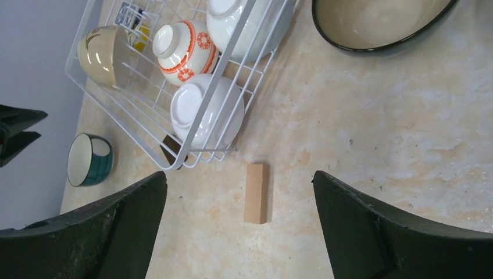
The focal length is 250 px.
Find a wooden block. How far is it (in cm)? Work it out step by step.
Location: (257, 170)
Edges: (255, 223), (258, 164)
Span in the image = sqrt((258 - 255)**2 + (223 - 164)**2) = 59 px
Physical span ~ 7.4 cm
Depth = focal length * physical span / span in the image = 250 * 7.4 / 59 = 31.4 cm
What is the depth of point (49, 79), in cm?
68.1
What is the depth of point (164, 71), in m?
0.384
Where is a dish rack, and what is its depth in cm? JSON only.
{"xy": [151, 91], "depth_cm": 51.3}
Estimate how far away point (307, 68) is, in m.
0.321
